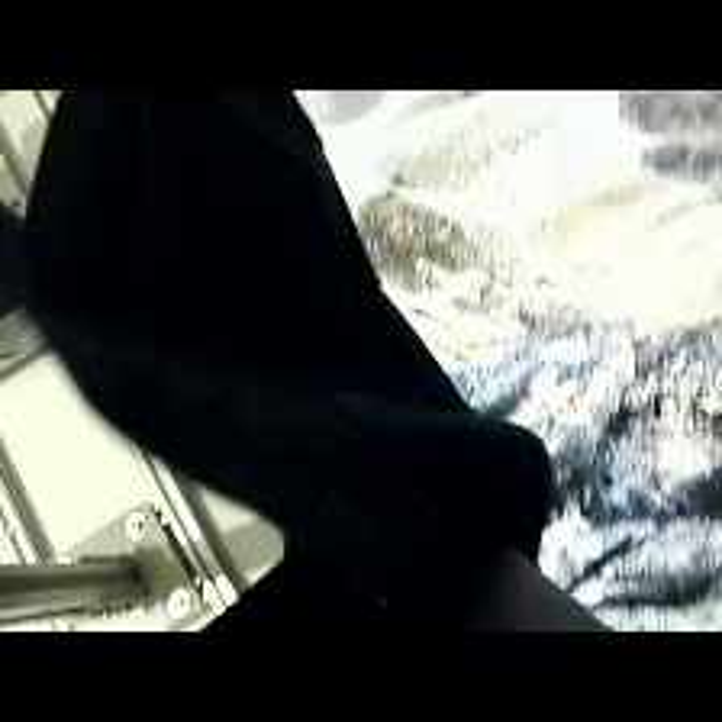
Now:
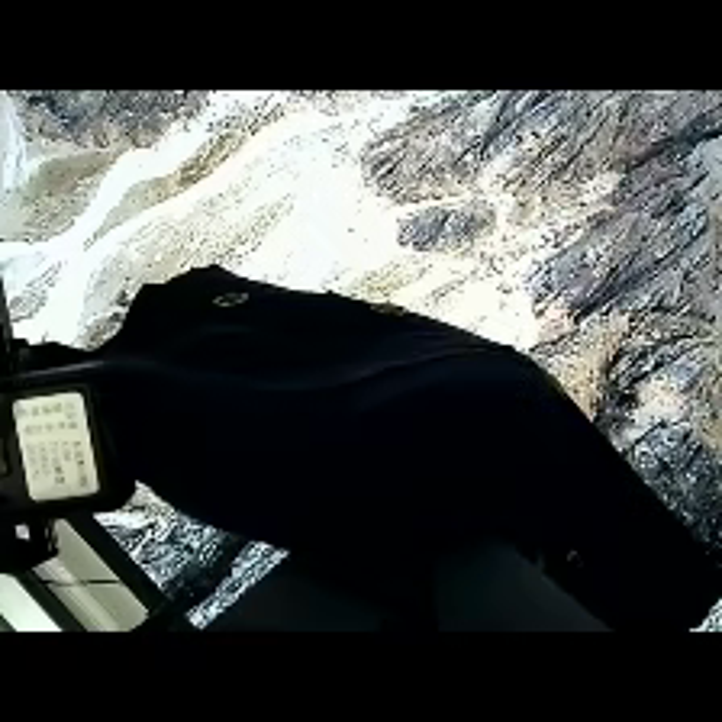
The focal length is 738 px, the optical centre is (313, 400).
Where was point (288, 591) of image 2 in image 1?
on the gripper
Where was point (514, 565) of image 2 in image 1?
on the gripper
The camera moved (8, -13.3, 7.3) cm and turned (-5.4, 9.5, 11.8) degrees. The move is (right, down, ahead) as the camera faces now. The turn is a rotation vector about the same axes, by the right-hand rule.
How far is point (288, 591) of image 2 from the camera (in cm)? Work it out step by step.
Match in image 1: it moves with the camera, so can't triangulate
Depth: about 11.3 cm
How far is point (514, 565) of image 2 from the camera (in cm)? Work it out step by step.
Match in image 1: it moves with the camera, so can't triangulate
Depth: about 11.9 cm
